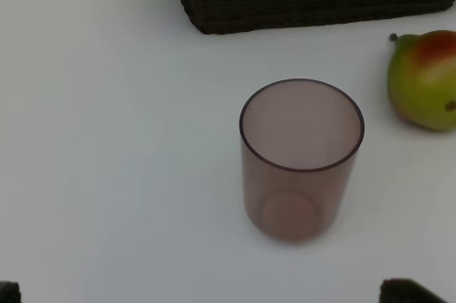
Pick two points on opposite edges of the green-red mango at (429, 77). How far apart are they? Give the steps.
Real size ≈ 7.2 cm
Opposite edges: (429, 33), (429, 129)
Apparent size = 129 − 33 = 96 px
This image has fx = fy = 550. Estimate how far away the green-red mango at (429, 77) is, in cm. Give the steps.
Distance = focal length × real size / apparent size = 550 × 7.2 / 96 = 41.2 cm
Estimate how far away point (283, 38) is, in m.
0.503
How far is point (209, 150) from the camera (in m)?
0.437
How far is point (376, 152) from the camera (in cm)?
42.9
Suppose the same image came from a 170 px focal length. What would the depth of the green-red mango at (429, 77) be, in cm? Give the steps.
Distance = focal length × real size / apparent size = 170 × 7.2 / 96 = 12.8 cm
